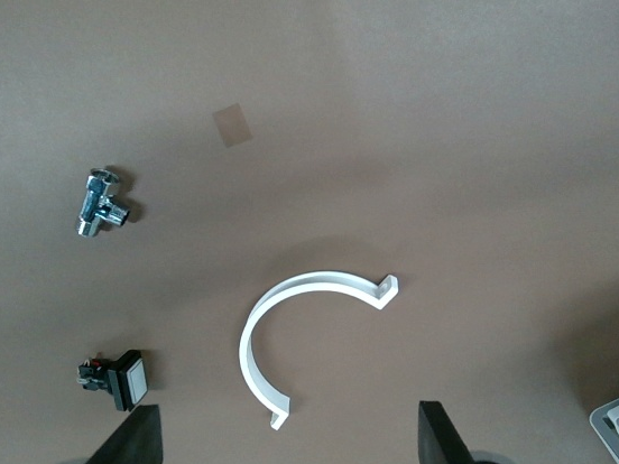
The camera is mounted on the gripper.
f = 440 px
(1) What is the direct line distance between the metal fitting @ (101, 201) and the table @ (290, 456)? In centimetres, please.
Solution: Approximately 33cm.
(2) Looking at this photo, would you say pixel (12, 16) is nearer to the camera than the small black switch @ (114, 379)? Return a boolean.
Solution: True
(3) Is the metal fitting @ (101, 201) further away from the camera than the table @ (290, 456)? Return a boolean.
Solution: False
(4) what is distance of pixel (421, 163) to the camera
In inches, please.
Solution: Approximately 14in.
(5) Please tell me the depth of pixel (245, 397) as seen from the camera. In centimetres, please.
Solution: Approximately 45cm.
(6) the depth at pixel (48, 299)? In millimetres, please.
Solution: Approximately 414mm.
